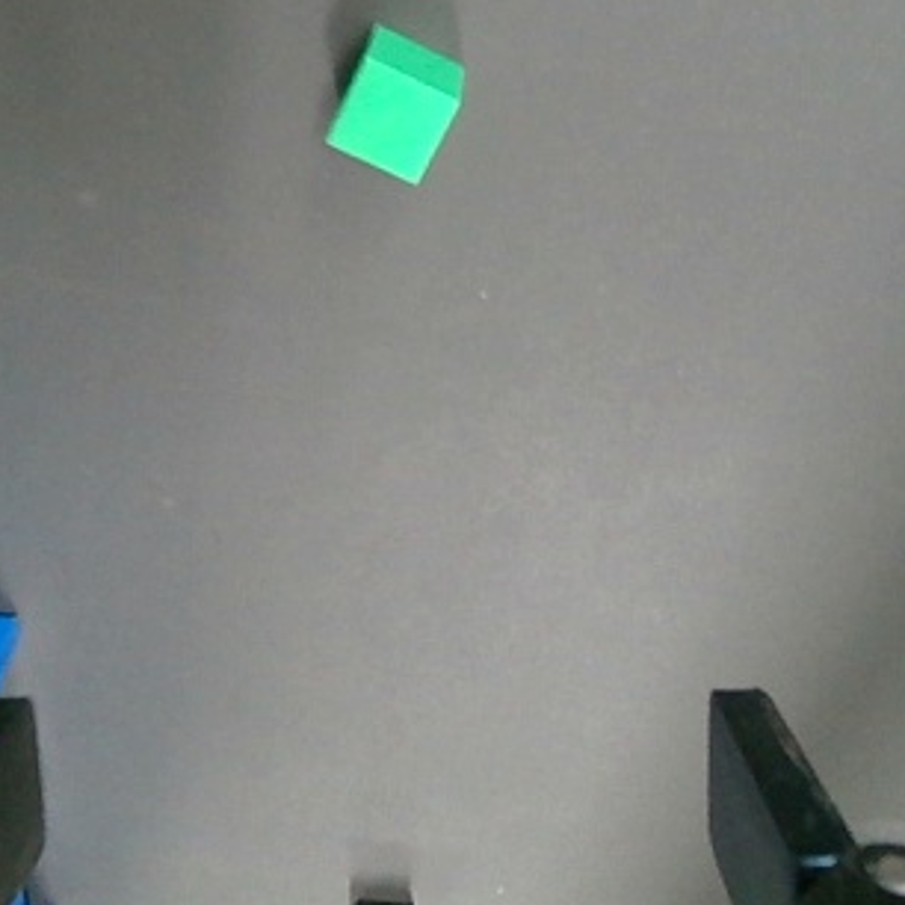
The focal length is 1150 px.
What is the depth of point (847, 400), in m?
0.48
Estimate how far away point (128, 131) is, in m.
0.43
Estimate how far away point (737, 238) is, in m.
0.44
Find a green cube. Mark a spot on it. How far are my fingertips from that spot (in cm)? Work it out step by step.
Where the fingertips would meet: at (377, 768), depth ≈ 16.4 cm
Green cube: at (397, 113), depth ≈ 38.5 cm
Forward = object depth - fingertip depth = 38.5 - 16.4 = 22.1 cm
Right of the fingertips ≈ -0.7 cm
Down from the fingertips ≈ -13.6 cm
Straight-line distance = √(forward² + right² + down²) = √(22.1² + (-0.7)² + (-13.6)²) = 26.0 cm
